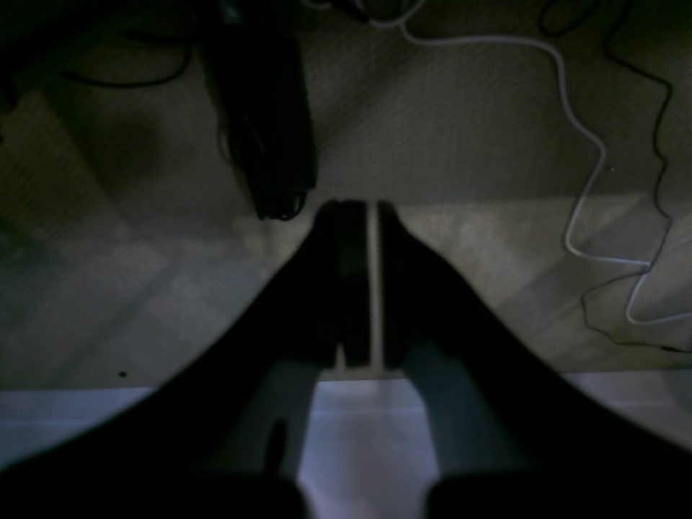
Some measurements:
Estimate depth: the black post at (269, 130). 57.7 centimeters
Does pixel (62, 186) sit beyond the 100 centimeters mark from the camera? nope
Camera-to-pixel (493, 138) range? 64.0 centimeters
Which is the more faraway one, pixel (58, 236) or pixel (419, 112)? pixel (58, 236)
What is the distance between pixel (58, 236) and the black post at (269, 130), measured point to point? 51.5 centimeters
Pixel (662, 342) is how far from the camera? 106.4 centimeters
